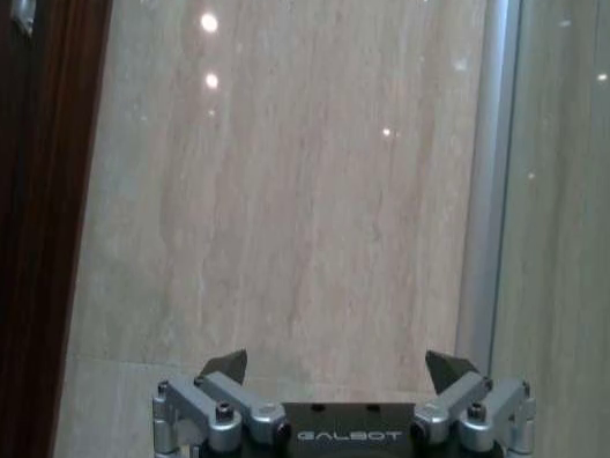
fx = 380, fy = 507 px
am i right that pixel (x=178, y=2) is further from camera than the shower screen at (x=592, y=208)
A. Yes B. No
B
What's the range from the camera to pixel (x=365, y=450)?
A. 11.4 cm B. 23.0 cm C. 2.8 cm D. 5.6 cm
A
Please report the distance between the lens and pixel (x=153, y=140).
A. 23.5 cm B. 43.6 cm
B
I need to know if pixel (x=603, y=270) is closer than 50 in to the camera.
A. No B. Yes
B
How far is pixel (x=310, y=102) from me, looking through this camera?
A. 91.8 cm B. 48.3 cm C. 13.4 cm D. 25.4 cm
B
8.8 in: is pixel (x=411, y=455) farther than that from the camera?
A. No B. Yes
A
